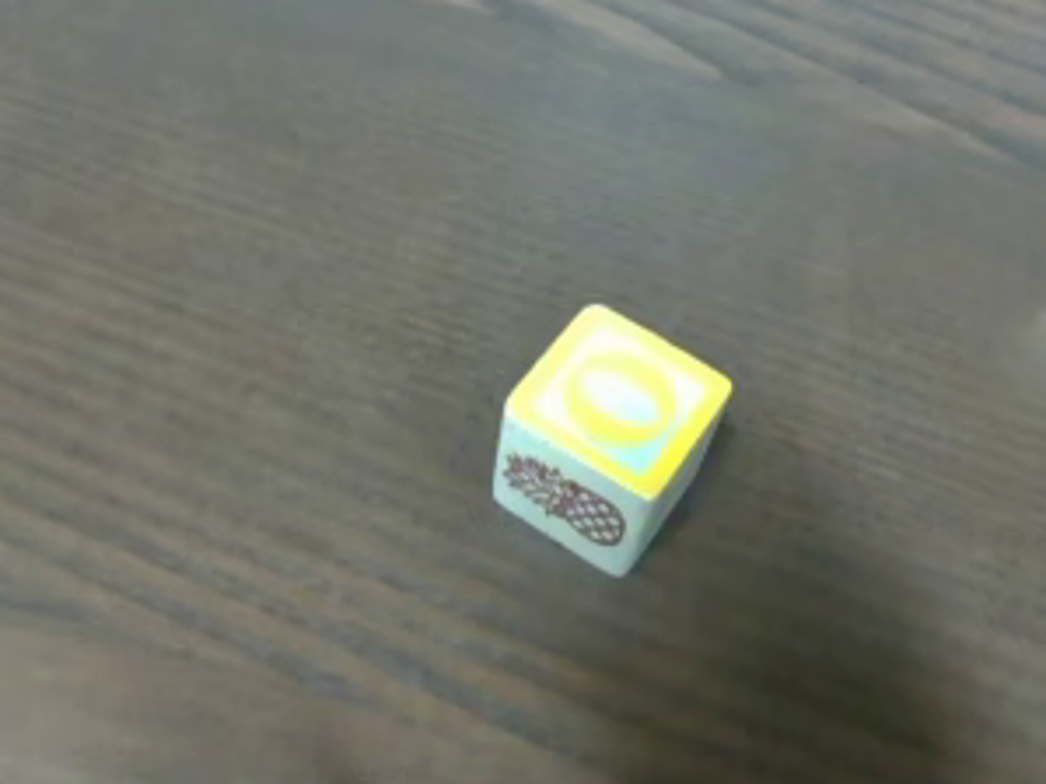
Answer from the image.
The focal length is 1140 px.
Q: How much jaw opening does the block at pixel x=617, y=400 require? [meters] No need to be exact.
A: 0.03 m
